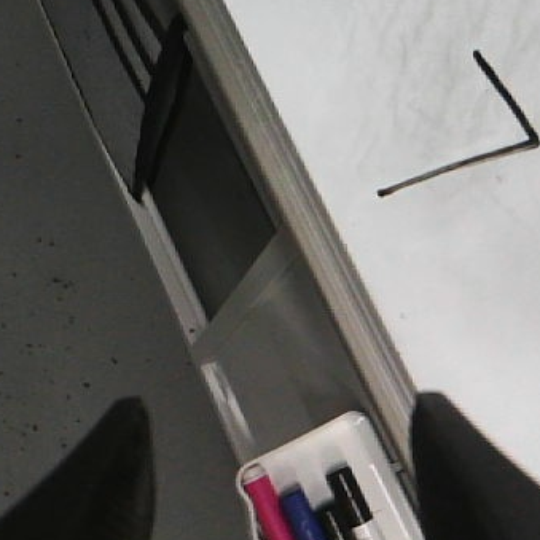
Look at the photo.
With 50 centimetres more along my pointing direction, would I still be short of the marker at column 257, row 485?

no

Which horizontal and vertical shift centers the end effector on the marker at column 257, row 485? Roughly is fine.

2 centimetres left, 21 centimetres down

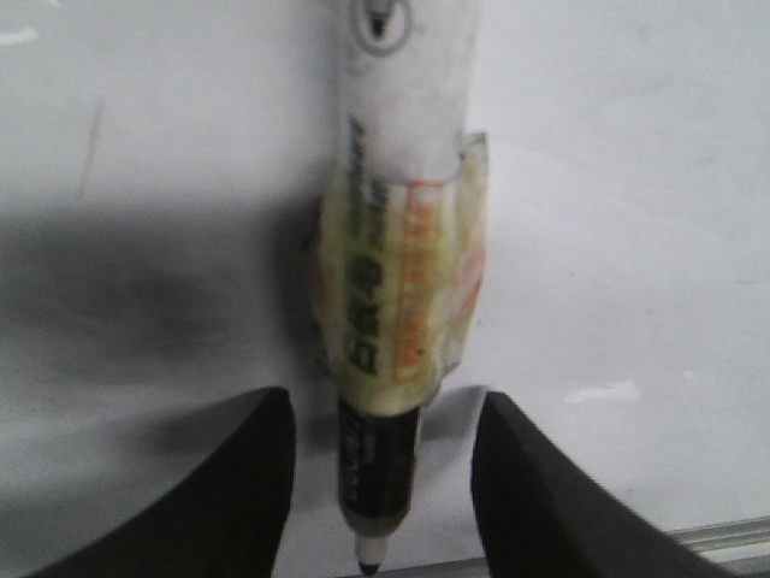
Which horizontal and vertical shift centers the end effector on the yellowish taped wrap at column 400, row 252? Roughly is fine.

0 centimetres right, 5 centimetres up

